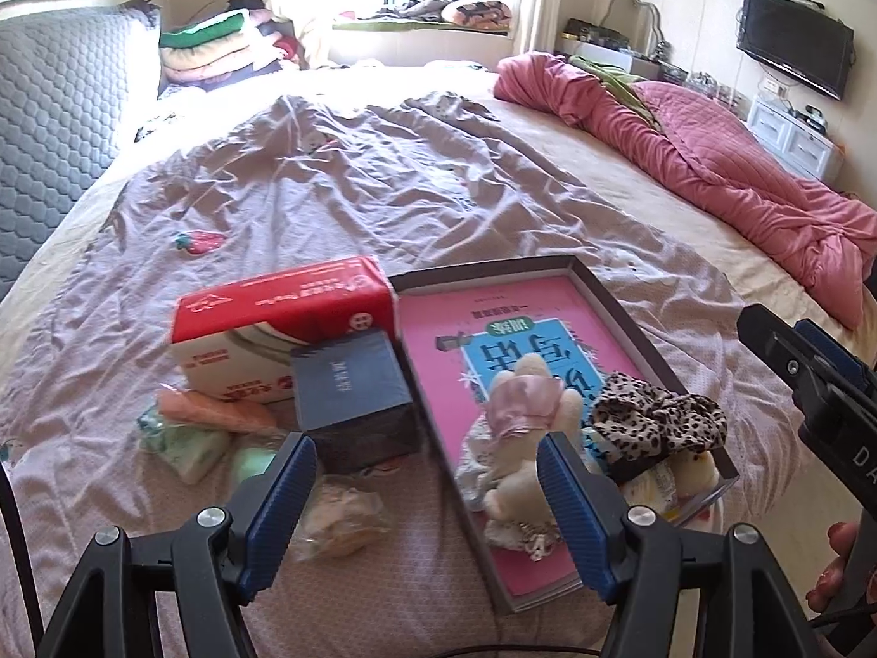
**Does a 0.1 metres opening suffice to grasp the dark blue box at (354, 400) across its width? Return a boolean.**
True

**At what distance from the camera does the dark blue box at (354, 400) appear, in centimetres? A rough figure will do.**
Approx. 25 centimetres.

